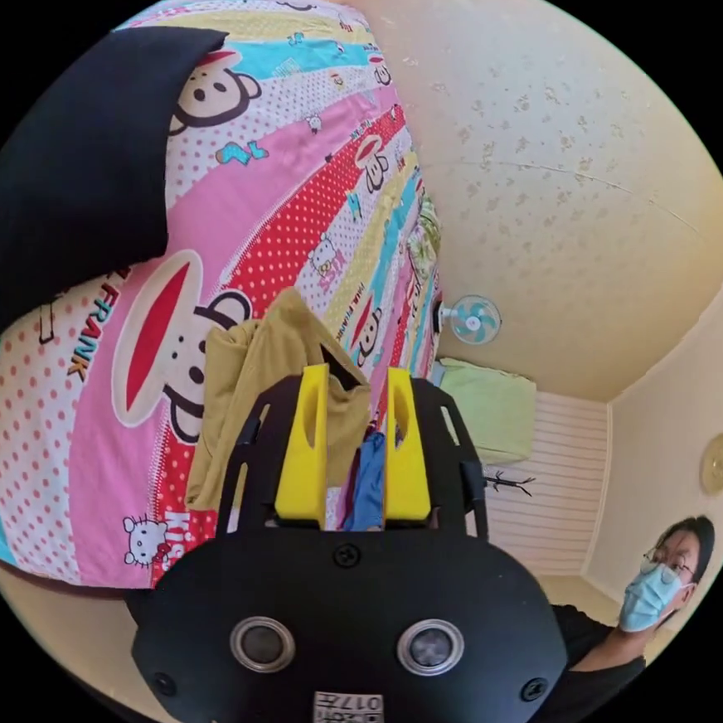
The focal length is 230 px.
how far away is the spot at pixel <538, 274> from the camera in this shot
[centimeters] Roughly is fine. 131 centimeters
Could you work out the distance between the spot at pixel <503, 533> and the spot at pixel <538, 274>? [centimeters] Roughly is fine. 274 centimeters
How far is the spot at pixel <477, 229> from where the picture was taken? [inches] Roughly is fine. 49 inches
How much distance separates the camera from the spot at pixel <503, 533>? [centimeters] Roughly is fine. 198 centimeters
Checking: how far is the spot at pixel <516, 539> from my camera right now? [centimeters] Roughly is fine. 189 centimeters
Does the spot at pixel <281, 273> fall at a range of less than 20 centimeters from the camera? no
